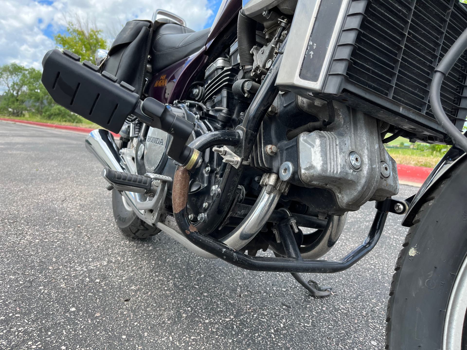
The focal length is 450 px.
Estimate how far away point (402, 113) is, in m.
0.831
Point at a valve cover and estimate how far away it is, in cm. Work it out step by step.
Pixel: (348, 161)
Edge pixels: (302, 133), (394, 194)
Size in the image = √((394 − 302)² + (194 − 133)²) = 110 px
True size ≈ 21.0 cm
Depth = focal length × true size / size in the image = 450 × 21.0 / 110 = 85.9 cm
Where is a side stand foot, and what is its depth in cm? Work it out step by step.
Pixel: (313, 286)
Edge pixels: (291, 274), (329, 295)
Size in the image = √((329 − 291)² + (295 − 274)²) = 43 px
True size ≈ 13.0 cm
Depth = focal length × true size / size in the image = 450 × 13.0 / 43 = 136.0 cm
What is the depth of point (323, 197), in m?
0.945
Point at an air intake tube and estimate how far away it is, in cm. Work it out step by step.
Pixel: (246, 39)
Edge pixels: (242, 9), (246, 70)
Size in the image = √((246 − 242)² + (70 − 9)²) = 61 px
True size ≈ 14.5 cm
Depth = focal length × true size / size in the image = 450 × 14.5 / 61 = 107.0 cm
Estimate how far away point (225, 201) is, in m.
0.985
